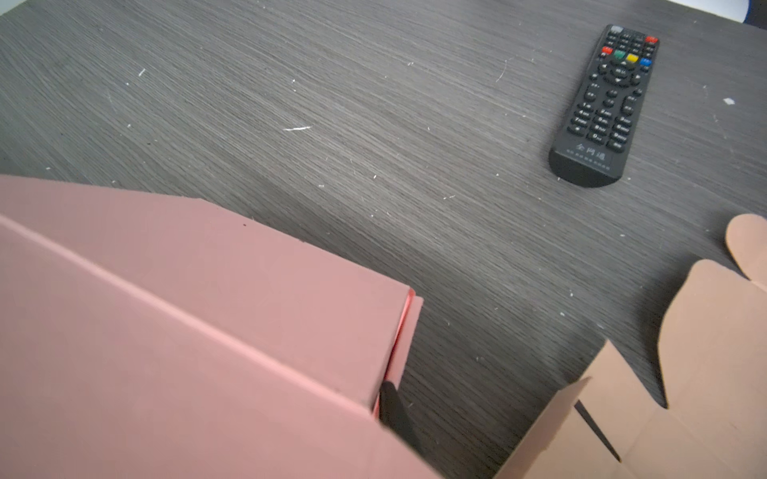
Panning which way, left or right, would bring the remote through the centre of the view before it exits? Right
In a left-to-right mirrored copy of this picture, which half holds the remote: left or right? Left
